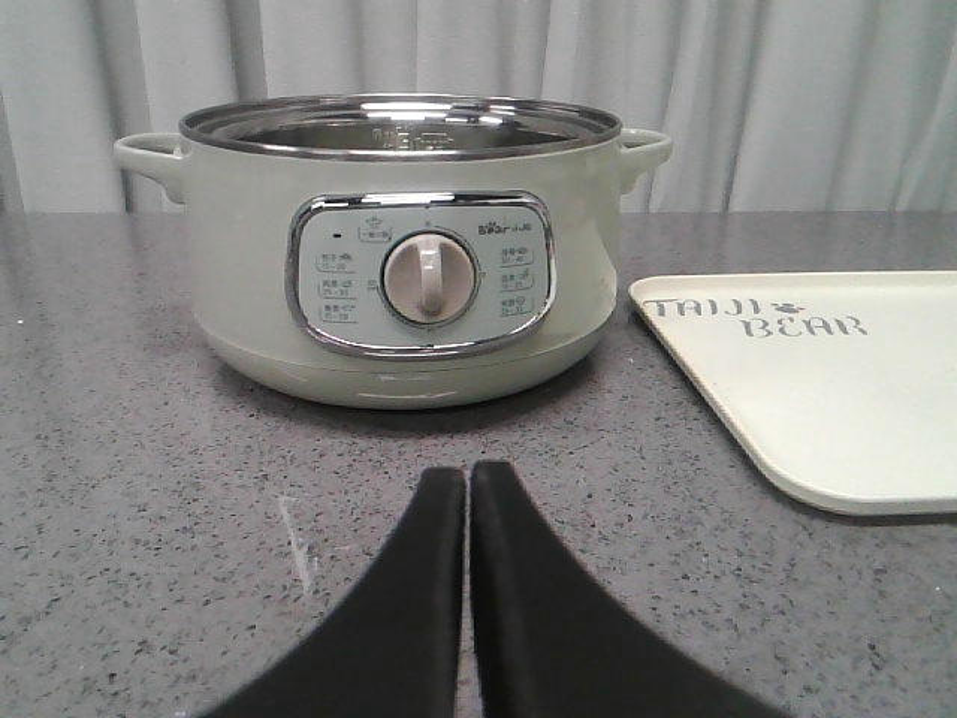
Operator: Does the cream-white rectangular plastic tray lie left or right of the jaws?
Robot: right
Operator: Distance from the end of the fingers to the pot, please. Report lengths in mm.
Robot: 200
Operator: how far forward along the approach axis is the cream-white rectangular plastic tray relative to the finger tips
Report lengths in mm.
Robot: 275
